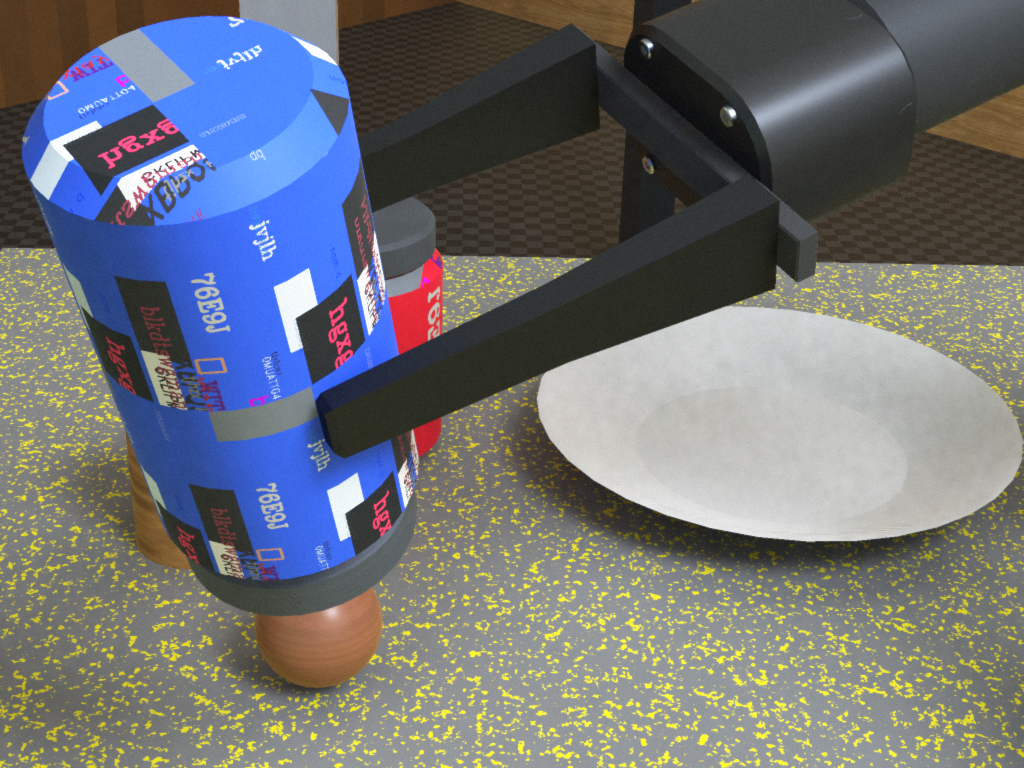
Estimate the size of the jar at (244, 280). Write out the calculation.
Real span ≈ 14.3 cm
Edges: (147, 26), (364, 591)
Span in pixels = √((364 − 147)² + (591 − 26)²) = 605 px
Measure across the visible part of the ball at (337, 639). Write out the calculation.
Real span ≈ 3.9 cm
Edges: (263, 657), (381, 629)
Span in pixels = √((381 − 263)² + (657 − 629)²) = 121 px
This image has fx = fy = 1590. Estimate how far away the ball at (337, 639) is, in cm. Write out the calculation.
Distance from the camera = focal length × real span / span in pixels = 1590 × 3.9 / 121 = 51.2 cm
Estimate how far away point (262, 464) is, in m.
0.339
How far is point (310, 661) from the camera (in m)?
0.514
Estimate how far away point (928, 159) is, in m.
3.284
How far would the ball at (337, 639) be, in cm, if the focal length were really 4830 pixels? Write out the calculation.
Distance from the camera = focal length × real span / span in pixels = 4830 × 3.9 / 121 = 155.7 cm
